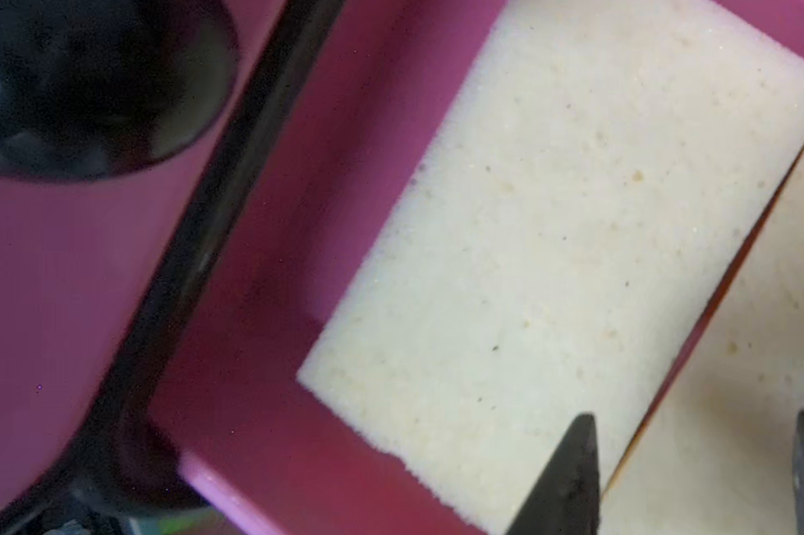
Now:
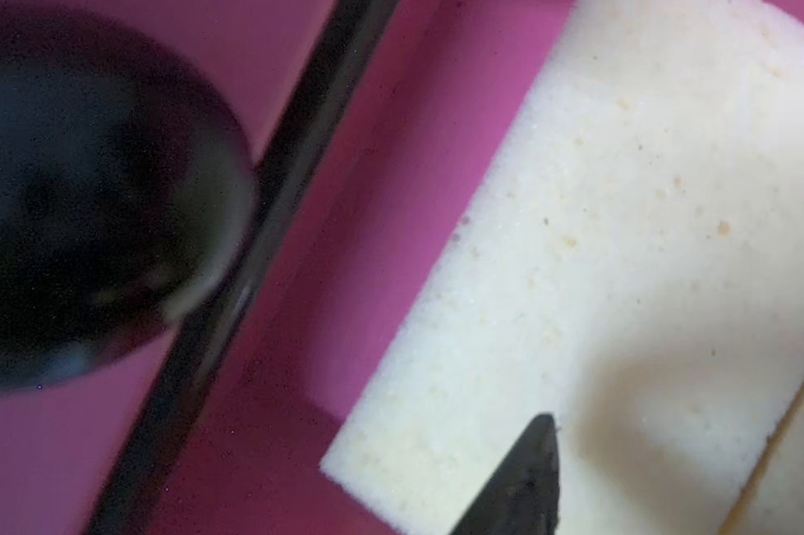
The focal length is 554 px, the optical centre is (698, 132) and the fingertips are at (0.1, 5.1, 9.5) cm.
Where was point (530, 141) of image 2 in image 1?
[476, 100]
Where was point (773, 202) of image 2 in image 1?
[680, 154]
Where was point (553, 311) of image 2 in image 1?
[492, 246]
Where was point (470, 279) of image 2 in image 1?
[424, 218]
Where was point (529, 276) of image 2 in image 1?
[473, 216]
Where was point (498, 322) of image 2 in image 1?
[446, 254]
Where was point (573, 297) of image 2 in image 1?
[509, 234]
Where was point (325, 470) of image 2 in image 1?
[300, 380]
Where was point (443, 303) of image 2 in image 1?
[401, 237]
